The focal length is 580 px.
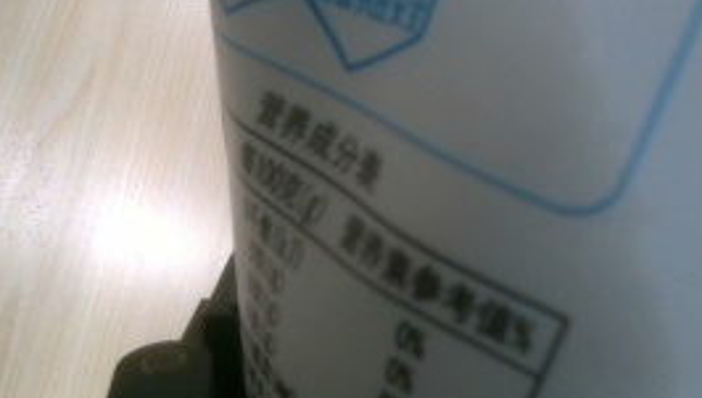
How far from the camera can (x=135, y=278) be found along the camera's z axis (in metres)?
0.326

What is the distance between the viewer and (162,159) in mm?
316

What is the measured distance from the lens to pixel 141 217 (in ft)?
1.019

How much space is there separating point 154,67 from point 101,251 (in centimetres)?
9.3

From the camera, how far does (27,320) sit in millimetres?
230

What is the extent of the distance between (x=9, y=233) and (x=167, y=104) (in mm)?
119

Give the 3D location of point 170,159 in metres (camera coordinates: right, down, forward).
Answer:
(-0.103, -0.022, 0.327)

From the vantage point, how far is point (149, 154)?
0.298 metres

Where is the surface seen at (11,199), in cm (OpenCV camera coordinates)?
(-11.9, 0.0, 19.8)

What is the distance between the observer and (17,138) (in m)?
0.191

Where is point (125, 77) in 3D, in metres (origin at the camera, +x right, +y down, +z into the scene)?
(-0.098, -0.053, 0.251)

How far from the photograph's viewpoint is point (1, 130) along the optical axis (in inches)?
7.19

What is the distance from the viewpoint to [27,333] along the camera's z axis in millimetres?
233

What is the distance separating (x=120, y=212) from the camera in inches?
11.14
